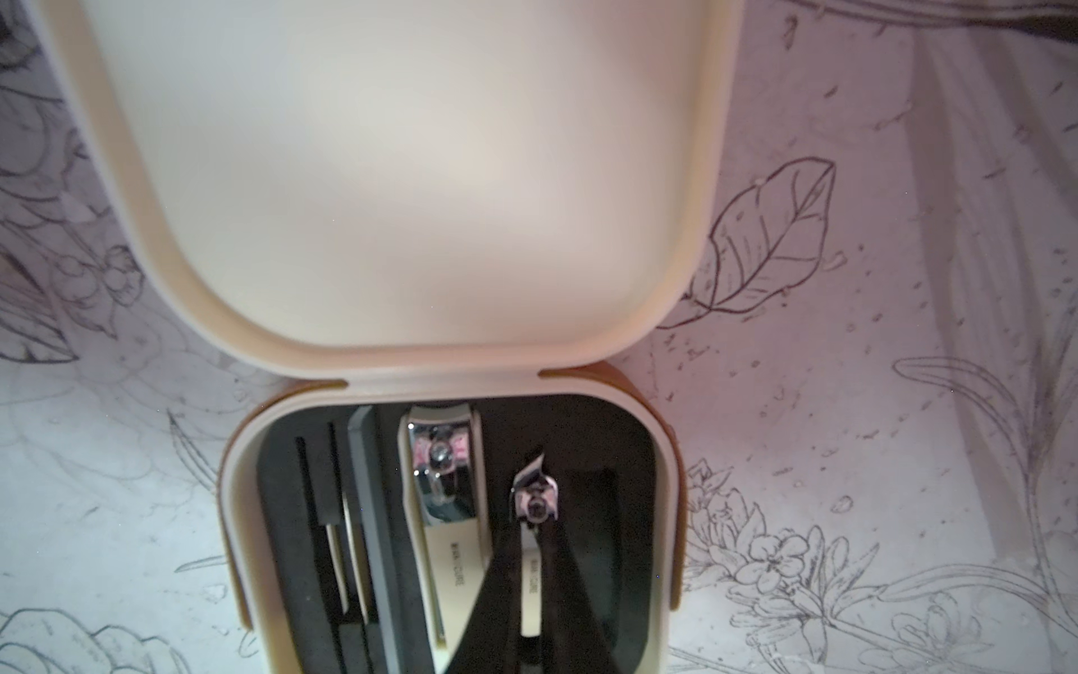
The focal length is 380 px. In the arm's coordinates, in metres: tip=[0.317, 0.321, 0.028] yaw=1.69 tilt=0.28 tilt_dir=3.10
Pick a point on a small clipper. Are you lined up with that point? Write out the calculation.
Small clipper: at (534, 496)
Where the gripper would land: (530, 502)
Offset right in the image ≈ 0.000 m
Offset up in the image ≈ 0.011 m
Image right, in the arm's axes = (cos(yaw), sin(yaw)) = (cos(1.69), sin(1.69)) = (-0.119, 0.993)
Image up, in the arm's axes = (-sin(yaw), cos(yaw)) = (-0.993, -0.119)
Move = offset right × image right + offset up × image up = 0.000 × (-0.119, 0.993) + 0.011 × (-0.993, -0.119) = (-0.011, -0.001) m
Goal = tip + move = (0.317, 0.321) + (-0.011, -0.001) = (0.306, 0.320) m
Distance to move = √((-0.011)² + (-0.001)²) = 0.011 m
Lined up (within 0.02 m)? 0.011 < 0.02, so yes
